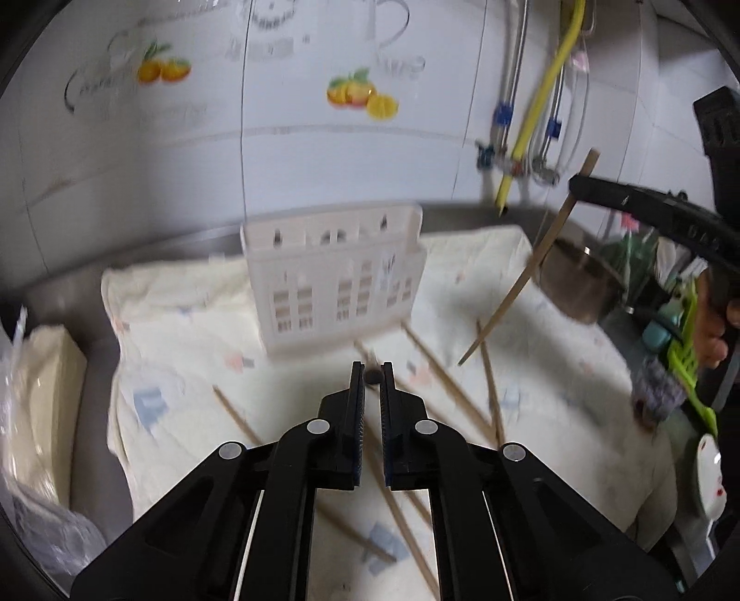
Along the viewing direction, how far away is point (301,122)? Answer in cm. Return JSON.

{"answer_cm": 28.2}

Say the depth of point (498,378). Answer in cm. Return JSON.

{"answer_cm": 31.4}

Is point (348,364) further back in the scene than point (361,264)? Return JSON.

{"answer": true}

At what distance from the camera does point (277,330) appear? Answer in cm. Return JSON.

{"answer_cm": 27.4}

Camera-to-point (152,199) range? Answer in cm. Return JSON.

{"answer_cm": 24.7}

Depth to point (262,358), please. Answer in cm. Return JSON.

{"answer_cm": 30.0}

What is the direct line distance between point (277,330) and point (361,264)? Answer in cm. Return JSON.

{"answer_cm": 10.7}

